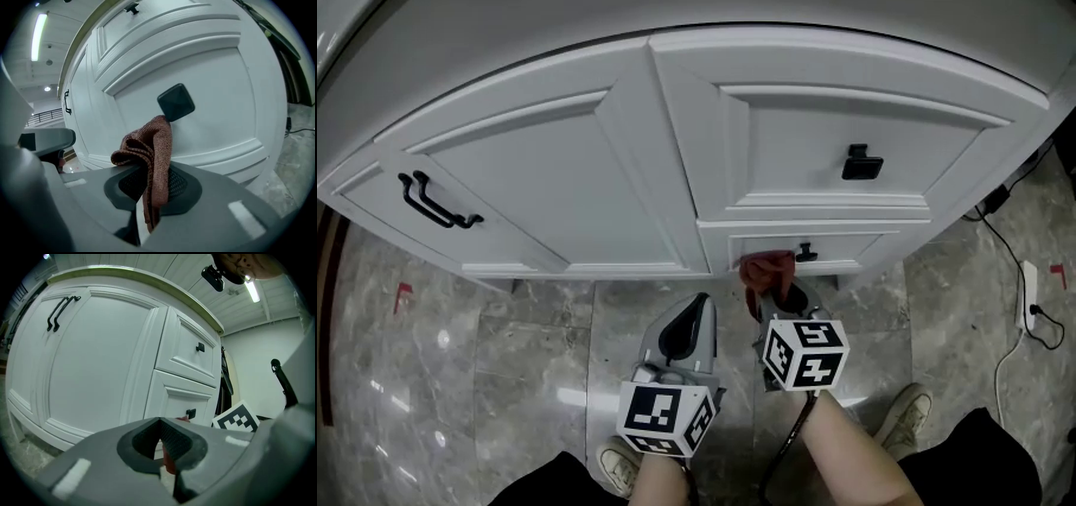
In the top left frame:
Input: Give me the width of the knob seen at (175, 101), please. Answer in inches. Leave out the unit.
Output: 1.2
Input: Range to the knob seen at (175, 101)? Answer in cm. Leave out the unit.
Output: 6.6
